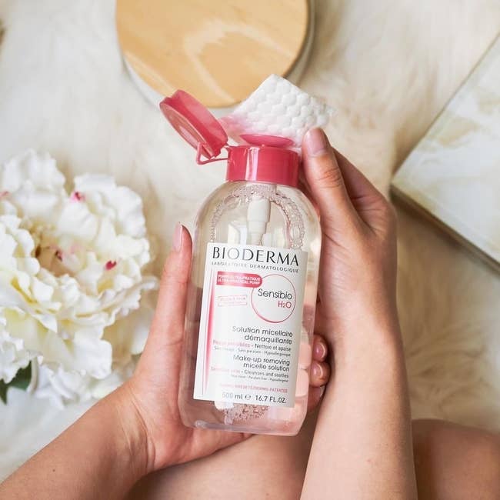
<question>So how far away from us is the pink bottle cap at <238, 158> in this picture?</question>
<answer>The camera is separated from the pink bottle cap at <238, 158> by 60cm.</answer>
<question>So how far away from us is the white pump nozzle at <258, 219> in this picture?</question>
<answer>The camera is separated from the white pump nozzle at <258, 219> by 61cm.</answer>
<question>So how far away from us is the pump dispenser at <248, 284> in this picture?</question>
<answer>The camera is separated from the pump dispenser at <248, 284> by 58cm.</answer>
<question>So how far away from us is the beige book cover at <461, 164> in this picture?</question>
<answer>The camera is separated from the beige book cover at <461, 164> by 78cm.</answer>
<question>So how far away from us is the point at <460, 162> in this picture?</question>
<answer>The camera is separated from the point at <460, 162> by 78cm.</answer>
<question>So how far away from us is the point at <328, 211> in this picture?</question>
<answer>The camera is separated from the point at <328, 211> by 62cm.</answer>
